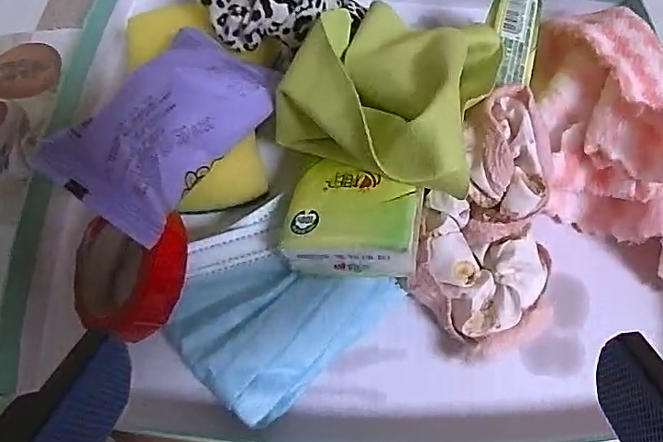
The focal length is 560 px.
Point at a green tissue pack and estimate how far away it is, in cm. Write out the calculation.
Location: (348, 228)
Opposite edges: (285, 212), (415, 229)
Size in pixels = √((415 − 285)² + (229 − 212)²) = 131 px
True size ≈ 4.8 cm
Distance = focal length × true size ÷ size in pixels = 560 × 4.8 ÷ 131 = 20.5 cm
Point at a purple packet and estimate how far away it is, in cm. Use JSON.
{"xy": [156, 137], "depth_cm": 18.3}
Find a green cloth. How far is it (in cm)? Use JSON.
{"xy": [394, 95], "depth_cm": 19.4}
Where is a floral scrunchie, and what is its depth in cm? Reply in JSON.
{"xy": [486, 256], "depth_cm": 21.2}
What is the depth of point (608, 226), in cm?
22.9
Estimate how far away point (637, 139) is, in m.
0.20
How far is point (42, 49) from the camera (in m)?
0.28
